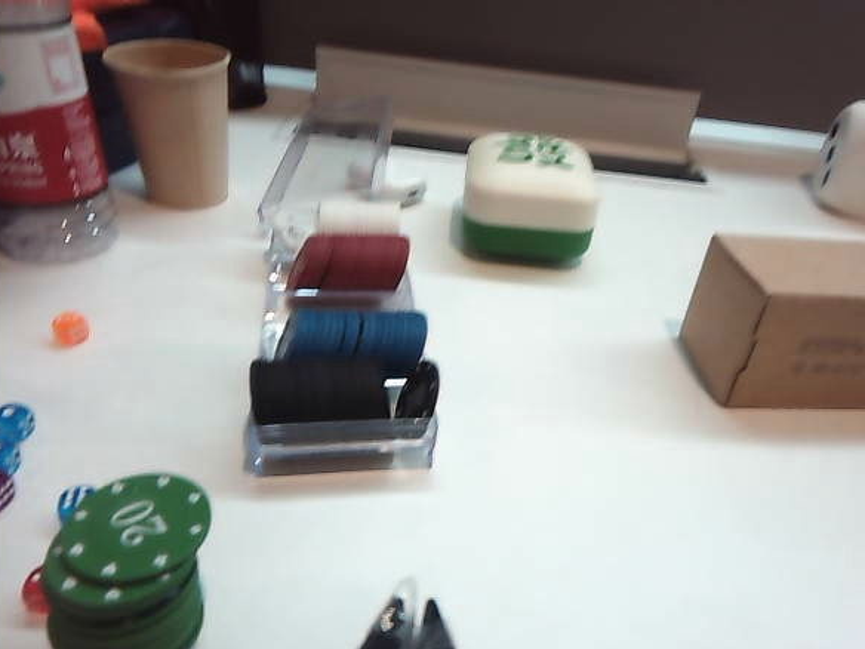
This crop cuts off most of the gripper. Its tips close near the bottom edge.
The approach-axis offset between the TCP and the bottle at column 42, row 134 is 29.0cm.
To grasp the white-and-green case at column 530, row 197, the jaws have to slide right.
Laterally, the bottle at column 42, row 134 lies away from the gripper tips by 21.5cm left.
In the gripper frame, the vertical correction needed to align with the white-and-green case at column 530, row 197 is 3.5cm down.
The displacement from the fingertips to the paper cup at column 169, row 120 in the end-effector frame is 18.3cm left, 0.5cm up and 36.9cm forward.
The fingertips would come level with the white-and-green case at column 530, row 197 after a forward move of 34.4cm.
